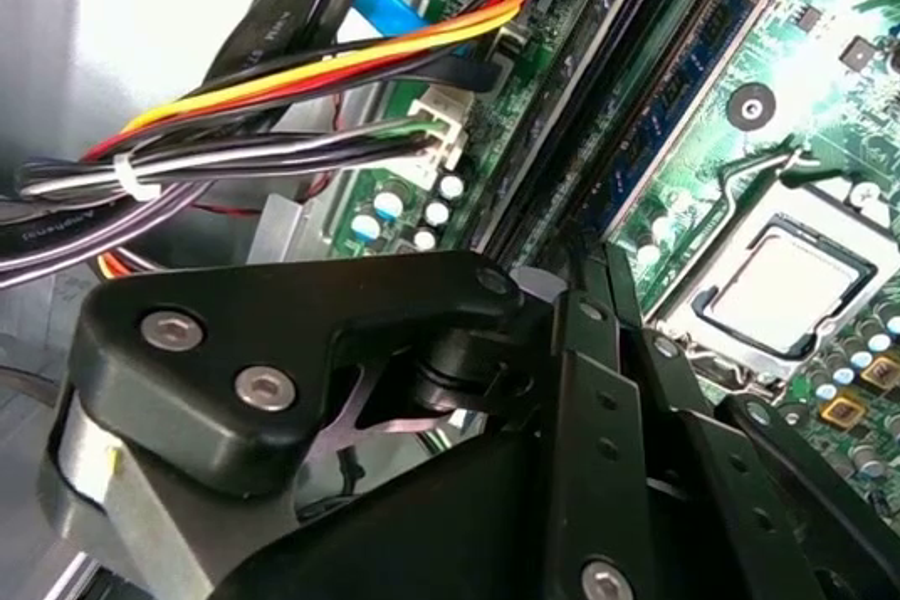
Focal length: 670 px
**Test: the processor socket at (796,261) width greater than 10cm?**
no

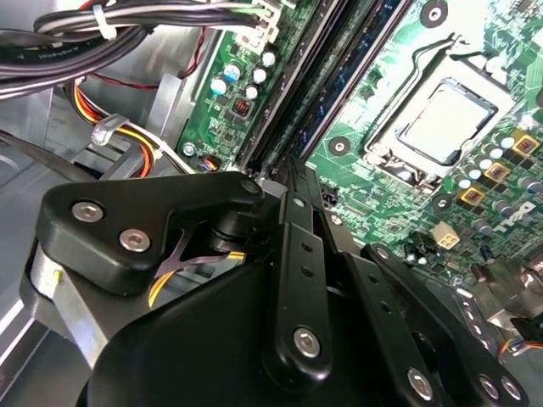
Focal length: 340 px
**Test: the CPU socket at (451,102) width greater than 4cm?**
yes

